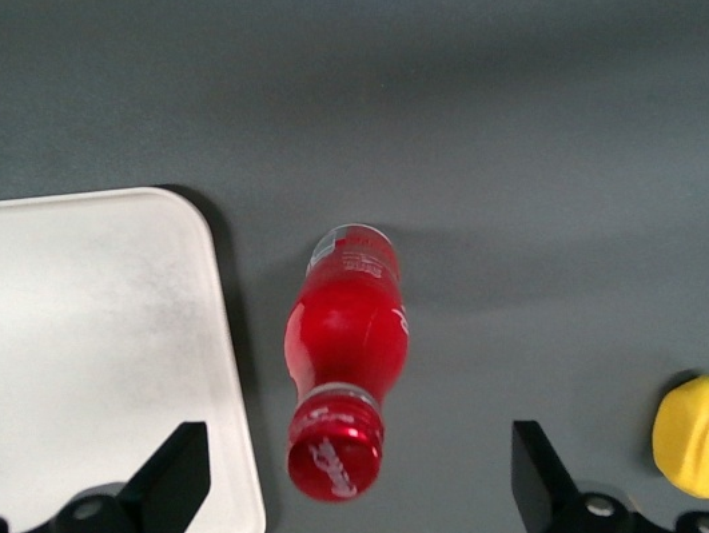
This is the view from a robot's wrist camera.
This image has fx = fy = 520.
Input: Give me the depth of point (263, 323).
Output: Estimated at 0.327 m.
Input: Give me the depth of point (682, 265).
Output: Estimated at 0.315 m.
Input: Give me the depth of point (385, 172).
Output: Estimated at 0.299 m.
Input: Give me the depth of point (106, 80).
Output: Estimated at 0.286 m.
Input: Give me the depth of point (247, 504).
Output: Estimated at 0.364 m.
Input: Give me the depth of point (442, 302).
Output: Estimated at 0.323 m.
